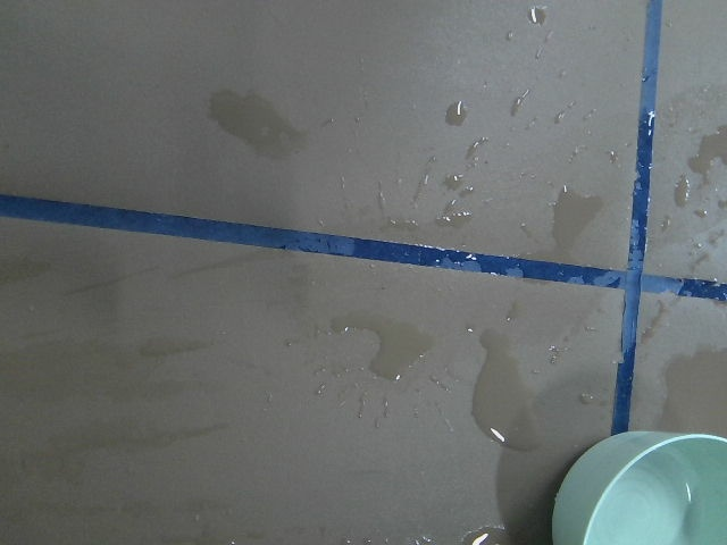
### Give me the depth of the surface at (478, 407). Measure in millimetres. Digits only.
281

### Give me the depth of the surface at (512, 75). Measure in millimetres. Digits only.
284

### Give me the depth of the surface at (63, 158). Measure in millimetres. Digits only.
240

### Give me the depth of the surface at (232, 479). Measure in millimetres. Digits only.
256

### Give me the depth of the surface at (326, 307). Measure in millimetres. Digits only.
264

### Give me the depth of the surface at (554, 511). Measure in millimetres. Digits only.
282

